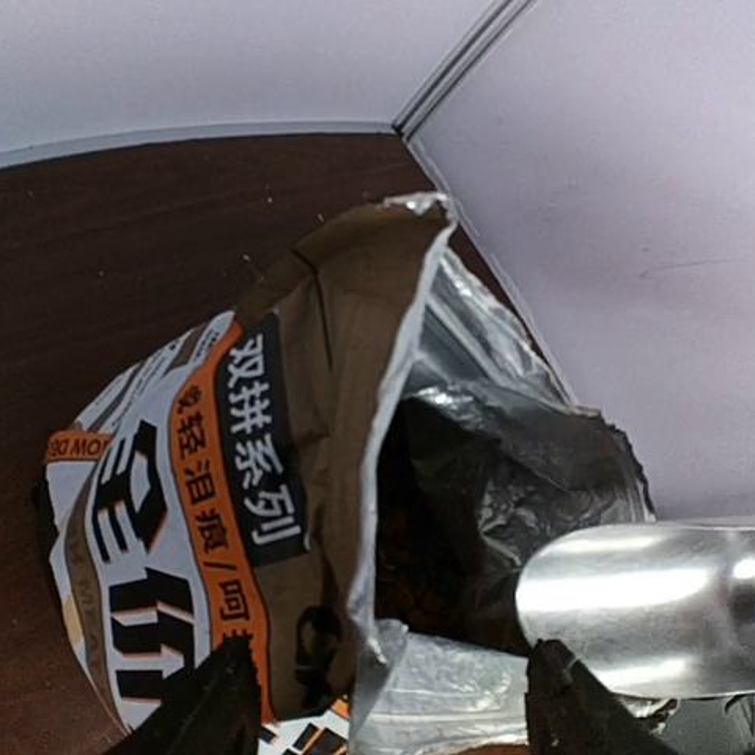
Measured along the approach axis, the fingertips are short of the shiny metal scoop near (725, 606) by 0.027 m.
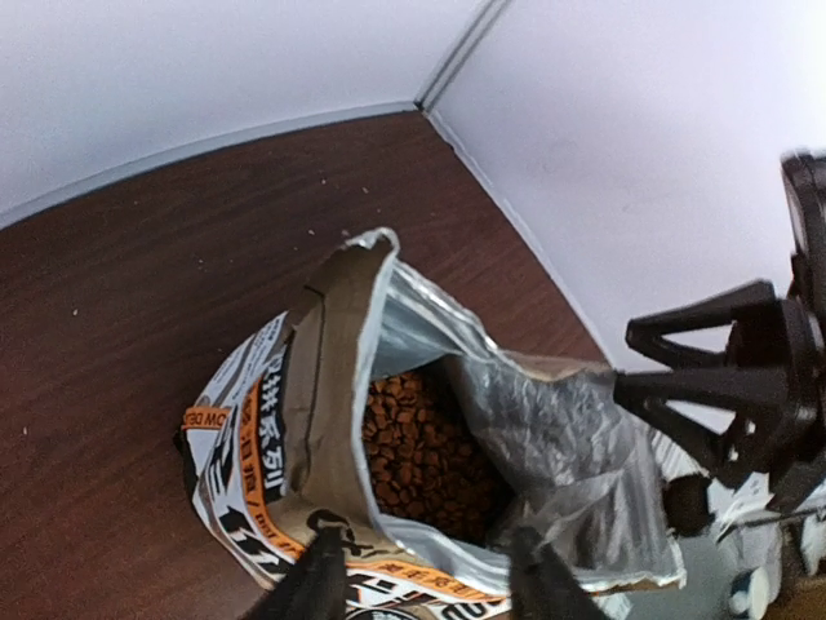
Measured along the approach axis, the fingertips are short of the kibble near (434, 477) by 0.115 m.
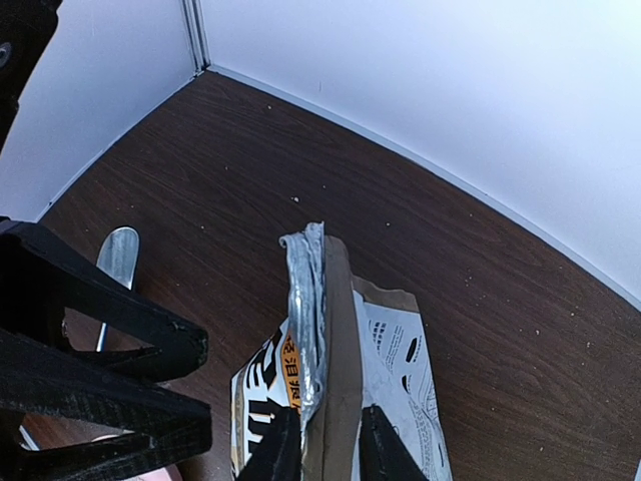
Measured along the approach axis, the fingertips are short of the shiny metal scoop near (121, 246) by 0.280 m.
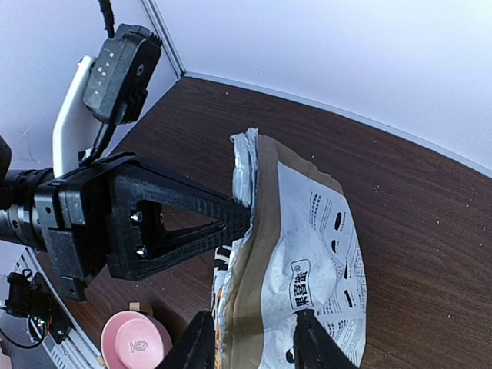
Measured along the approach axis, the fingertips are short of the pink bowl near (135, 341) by 0.161 m.
